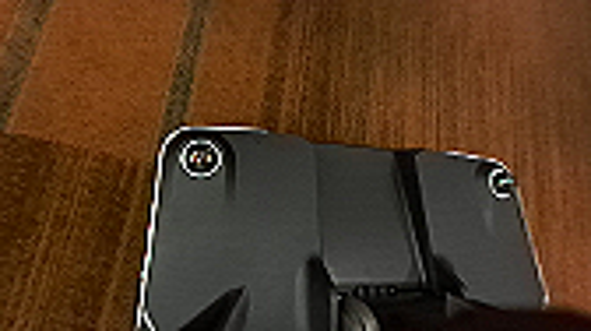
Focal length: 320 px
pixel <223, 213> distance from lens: 17.5 in
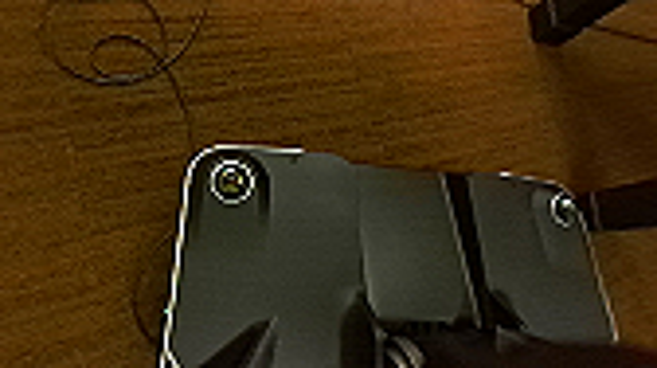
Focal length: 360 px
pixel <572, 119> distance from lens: 40.9 in
